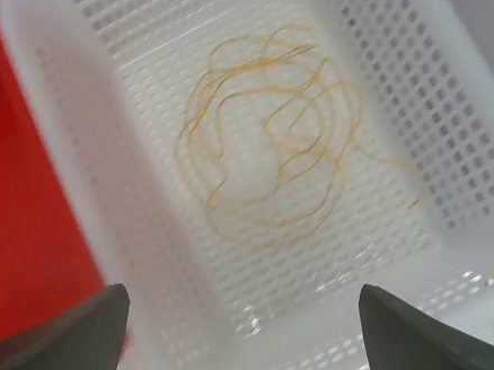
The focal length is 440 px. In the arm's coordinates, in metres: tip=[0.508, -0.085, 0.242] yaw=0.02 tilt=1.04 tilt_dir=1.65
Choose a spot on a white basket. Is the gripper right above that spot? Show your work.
White basket: at (248, 329)
Where the gripper would land: (271, 309)
Offset right in the picture ≈ -0.019 m
Offset up in the picture ≈ -0.018 m
Picture right, in the arm's axes = (cos(yaw), sin(yaw)) = (cos(0.02), sin(0.02)) = (1.000, 0.020)
Picture up, in the arm's axes = (-sin(yaw), cos(yaw)) = (-0.020, 1.000)
Move = offset right × picture right + offset up × picture up = -0.019 × (1.000, 0.020) + (-0.018) × (-0.020, 1.000) = (-0.019, -0.018) m
Goal = tip + move = (0.508, -0.085) + (-0.019, -0.018) = (0.489, -0.103) m
Distance to move = √((-0.019)² + (-0.018)²) = 0.026 m
Lined up (within 0.02 m)? 0.026 ≥ 0.02, so no
